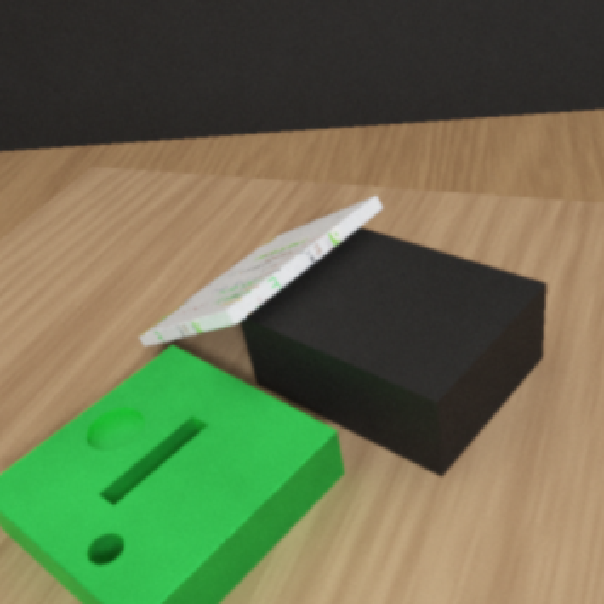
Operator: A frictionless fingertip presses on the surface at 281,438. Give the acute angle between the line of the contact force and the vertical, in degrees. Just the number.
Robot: 0
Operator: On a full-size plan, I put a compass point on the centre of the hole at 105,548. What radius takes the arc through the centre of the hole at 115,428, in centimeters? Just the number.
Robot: 6
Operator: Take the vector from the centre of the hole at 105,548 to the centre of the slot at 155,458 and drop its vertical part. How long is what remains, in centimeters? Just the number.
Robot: 4
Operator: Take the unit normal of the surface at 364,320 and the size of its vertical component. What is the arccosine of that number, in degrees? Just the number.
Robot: 0
